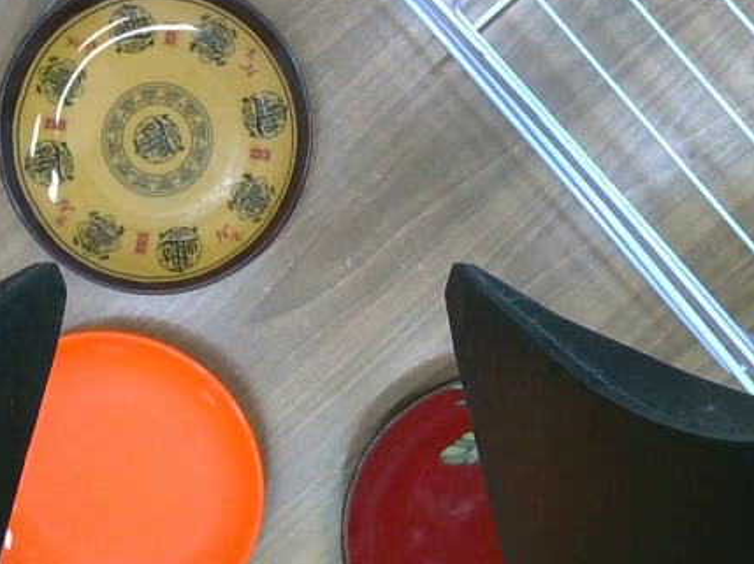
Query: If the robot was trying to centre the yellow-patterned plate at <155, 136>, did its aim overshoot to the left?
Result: no
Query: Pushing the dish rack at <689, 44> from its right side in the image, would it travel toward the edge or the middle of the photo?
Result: the middle
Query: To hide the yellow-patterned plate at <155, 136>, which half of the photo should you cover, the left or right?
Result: left
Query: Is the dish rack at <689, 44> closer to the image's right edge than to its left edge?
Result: yes
